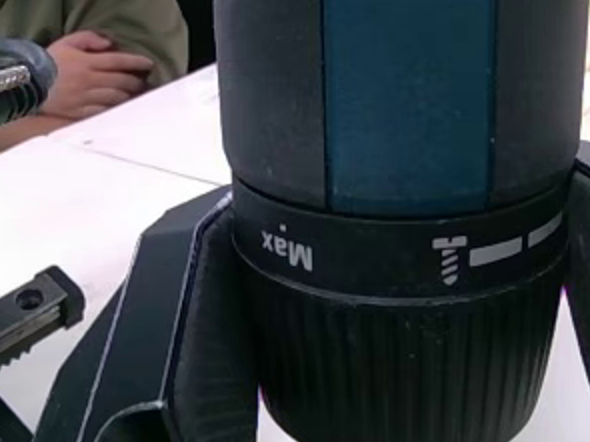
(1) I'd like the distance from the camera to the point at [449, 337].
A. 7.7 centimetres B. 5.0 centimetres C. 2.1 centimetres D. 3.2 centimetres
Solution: A. 7.7 centimetres
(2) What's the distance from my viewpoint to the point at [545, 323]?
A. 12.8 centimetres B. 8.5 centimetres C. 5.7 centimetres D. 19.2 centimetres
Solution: B. 8.5 centimetres
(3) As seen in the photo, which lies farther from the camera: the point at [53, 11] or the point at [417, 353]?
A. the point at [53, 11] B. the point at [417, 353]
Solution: A. the point at [53, 11]
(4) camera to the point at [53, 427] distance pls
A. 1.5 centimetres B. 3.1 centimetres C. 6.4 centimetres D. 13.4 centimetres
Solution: C. 6.4 centimetres
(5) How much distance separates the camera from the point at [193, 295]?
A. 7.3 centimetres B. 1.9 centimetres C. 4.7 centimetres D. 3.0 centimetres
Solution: A. 7.3 centimetres
